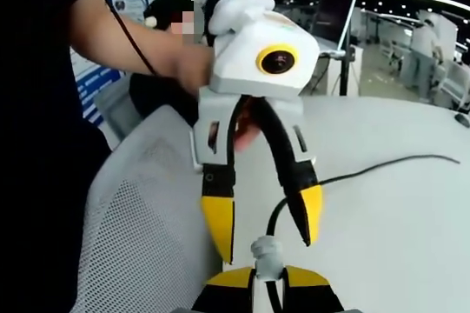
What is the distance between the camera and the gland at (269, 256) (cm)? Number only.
11.2
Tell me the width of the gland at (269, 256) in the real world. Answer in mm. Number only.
18
